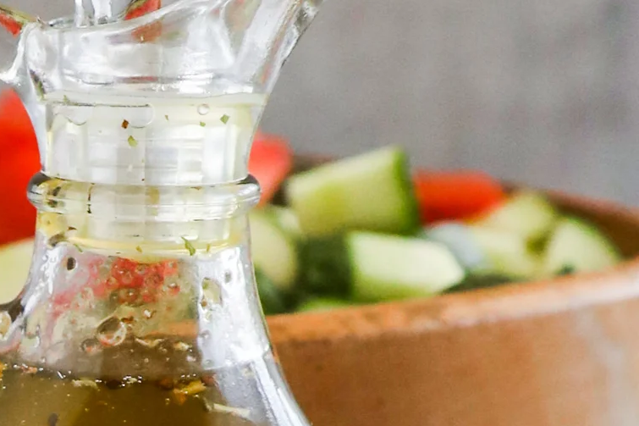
Tell me the distance from the camera to the chopped cucumber at (379, 267). Use m. Roughly is fine. 0.47 m
